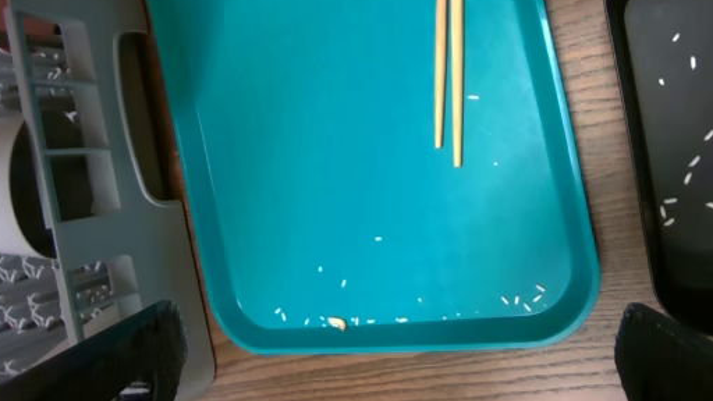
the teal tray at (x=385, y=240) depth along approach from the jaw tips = 19 centimetres
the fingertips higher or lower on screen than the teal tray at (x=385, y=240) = lower
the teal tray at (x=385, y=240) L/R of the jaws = left
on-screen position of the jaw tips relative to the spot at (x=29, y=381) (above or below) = above
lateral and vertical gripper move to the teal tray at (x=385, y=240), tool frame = 1 centimetre left; 11 centimetres down
